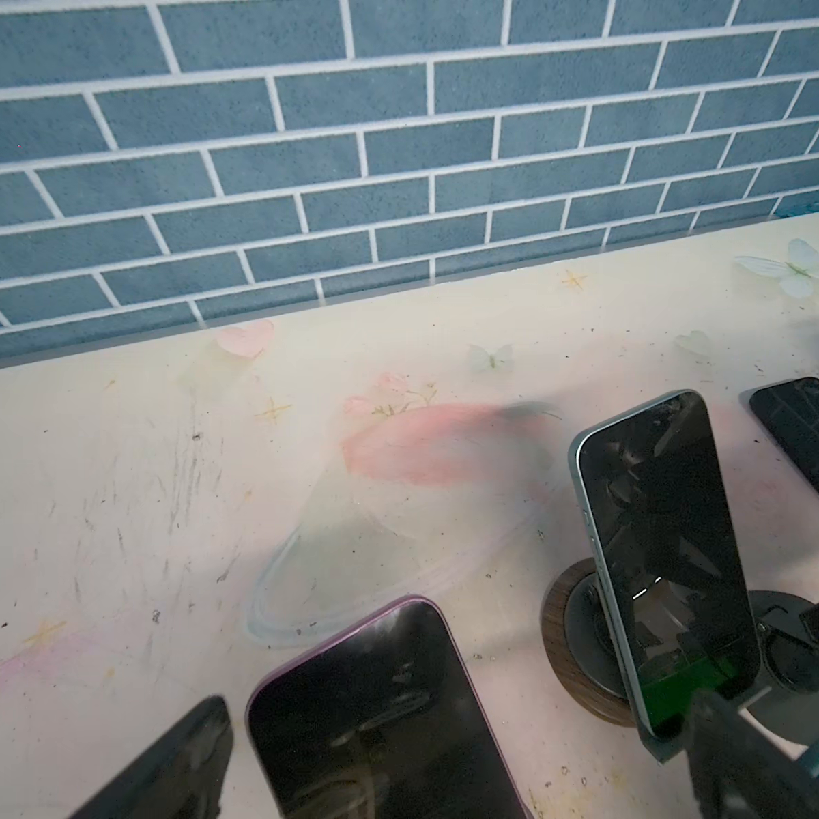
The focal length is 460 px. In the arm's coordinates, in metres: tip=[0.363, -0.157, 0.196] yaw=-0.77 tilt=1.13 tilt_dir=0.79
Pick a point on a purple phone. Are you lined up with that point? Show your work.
Purple phone: pixel (377, 715)
Going straight down, the gripper lands at: (442, 763)
Offset right in the image ~ -0.023 m
Offset up in the image ~ 0.012 m
Image right, in the arm's axes = (cos(yaw), sin(yaw)) = (cos(-0.77), sin(-0.77)) = (0.718, -0.696)
Image up, in the arm's axes = (-sin(yaw), cos(yaw)) = (0.696, 0.718)
Move = offset right * image right + offset up * image up = -0.023 * (0.718, -0.696) + 0.012 * (0.696, 0.718) = (-0.008, 0.025) m
New position = tip + move = (0.363, -0.157) + (-0.008, 0.025) = (0.355, -0.132) m
Length of the move = sqrt((-0.008)**2 + 0.025**2) = 0.026 m
Lined up (within 0.02 m)? 0.026 >= 0.02, so no
